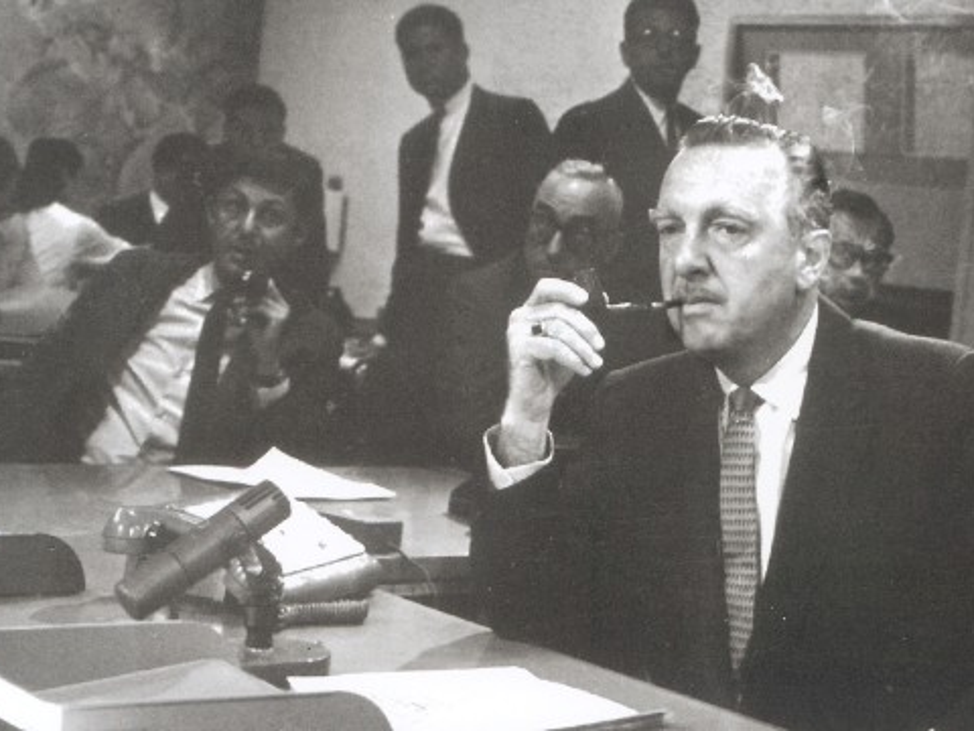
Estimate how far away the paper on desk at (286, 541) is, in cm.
181.2
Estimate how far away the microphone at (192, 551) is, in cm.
139.2
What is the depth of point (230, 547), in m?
1.754
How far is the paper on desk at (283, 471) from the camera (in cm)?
271.9
